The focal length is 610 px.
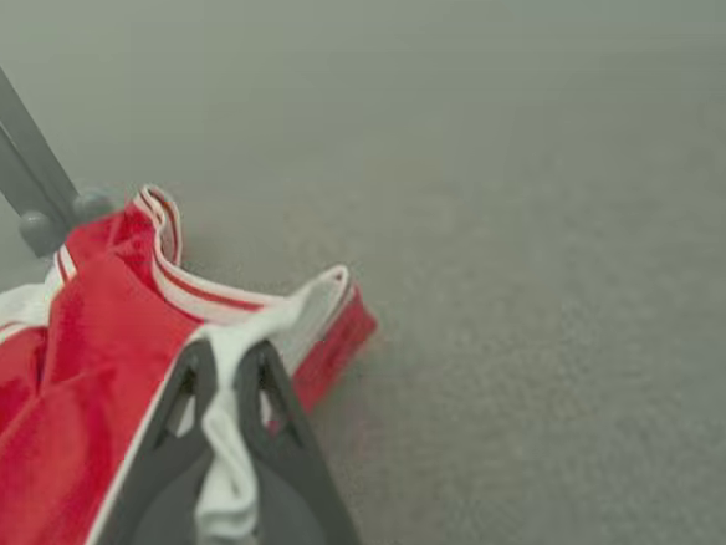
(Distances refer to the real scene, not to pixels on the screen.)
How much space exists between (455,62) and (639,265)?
418 millimetres

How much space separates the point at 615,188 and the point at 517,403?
0.14 meters

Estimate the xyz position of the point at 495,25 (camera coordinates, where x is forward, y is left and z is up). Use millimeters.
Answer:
(653, -122, 237)

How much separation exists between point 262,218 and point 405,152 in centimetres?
9.9

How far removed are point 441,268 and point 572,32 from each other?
463 millimetres

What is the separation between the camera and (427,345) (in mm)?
283

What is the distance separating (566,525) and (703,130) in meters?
0.24

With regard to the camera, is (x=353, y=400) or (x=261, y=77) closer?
(x=353, y=400)

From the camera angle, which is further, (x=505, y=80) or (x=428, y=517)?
(x=505, y=80)

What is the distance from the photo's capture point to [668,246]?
31.1 cm

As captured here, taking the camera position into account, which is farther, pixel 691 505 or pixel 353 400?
pixel 353 400

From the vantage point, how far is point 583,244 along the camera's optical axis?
1.041ft

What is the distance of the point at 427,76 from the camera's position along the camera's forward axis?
0.67 m

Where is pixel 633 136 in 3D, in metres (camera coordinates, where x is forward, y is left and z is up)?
(0.379, -0.141, 0.072)

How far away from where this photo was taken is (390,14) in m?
0.61

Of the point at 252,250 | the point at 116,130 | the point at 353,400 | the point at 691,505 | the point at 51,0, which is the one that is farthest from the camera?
the point at 116,130

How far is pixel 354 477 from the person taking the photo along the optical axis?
24.0 cm

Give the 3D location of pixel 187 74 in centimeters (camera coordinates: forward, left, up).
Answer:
(58.3, 16.8, 19.3)

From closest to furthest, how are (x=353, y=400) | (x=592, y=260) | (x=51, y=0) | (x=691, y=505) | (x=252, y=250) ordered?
(x=691, y=505) < (x=353, y=400) < (x=592, y=260) < (x=252, y=250) < (x=51, y=0)

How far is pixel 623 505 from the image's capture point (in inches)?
8.93

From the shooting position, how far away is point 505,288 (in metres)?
0.30

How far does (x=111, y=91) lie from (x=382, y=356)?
438 mm

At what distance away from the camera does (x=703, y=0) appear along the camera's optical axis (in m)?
0.70
